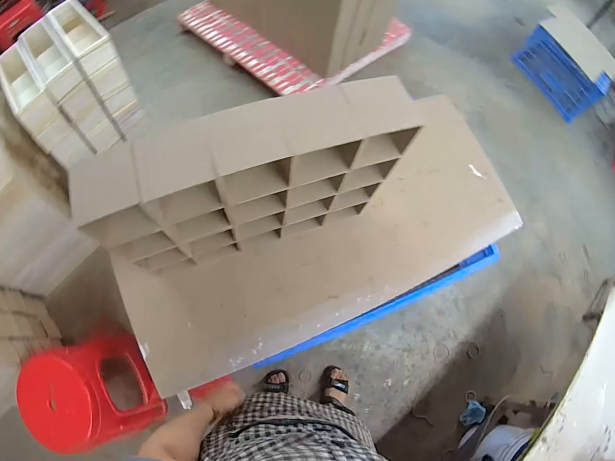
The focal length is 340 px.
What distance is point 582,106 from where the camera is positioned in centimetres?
166.8

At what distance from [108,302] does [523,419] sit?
6.494 feet

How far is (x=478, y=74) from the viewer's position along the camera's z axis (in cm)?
167.6

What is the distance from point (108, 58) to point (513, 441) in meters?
1.751

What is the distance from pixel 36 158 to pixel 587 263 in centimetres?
260.0

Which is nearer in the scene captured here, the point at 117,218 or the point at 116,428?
the point at 117,218

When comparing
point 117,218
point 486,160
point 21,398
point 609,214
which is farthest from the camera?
point 609,214

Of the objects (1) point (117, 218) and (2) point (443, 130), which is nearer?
(1) point (117, 218)

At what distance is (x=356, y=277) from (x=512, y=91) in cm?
164.3

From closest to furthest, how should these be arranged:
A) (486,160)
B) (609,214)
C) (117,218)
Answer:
(117,218) → (486,160) → (609,214)

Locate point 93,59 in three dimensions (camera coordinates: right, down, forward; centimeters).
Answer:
(-56.5, -47.4, 70.0)

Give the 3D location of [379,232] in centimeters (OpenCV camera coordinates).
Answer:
(19.6, 0.4, 91.7)

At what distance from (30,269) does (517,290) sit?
6.937 ft

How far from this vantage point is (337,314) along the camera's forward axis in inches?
33.33

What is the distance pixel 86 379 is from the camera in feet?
2.353

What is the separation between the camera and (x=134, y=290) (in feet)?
2.612

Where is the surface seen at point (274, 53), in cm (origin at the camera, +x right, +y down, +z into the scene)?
(-14.6, -82.3, 143.1)

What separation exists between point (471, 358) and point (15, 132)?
1.955 m

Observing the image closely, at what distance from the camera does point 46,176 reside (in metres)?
0.892

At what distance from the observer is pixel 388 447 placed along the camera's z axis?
1.179 m

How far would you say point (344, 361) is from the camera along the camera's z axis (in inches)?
48.04

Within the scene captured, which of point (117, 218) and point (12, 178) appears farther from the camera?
point (12, 178)

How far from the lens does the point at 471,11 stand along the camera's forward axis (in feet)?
5.541
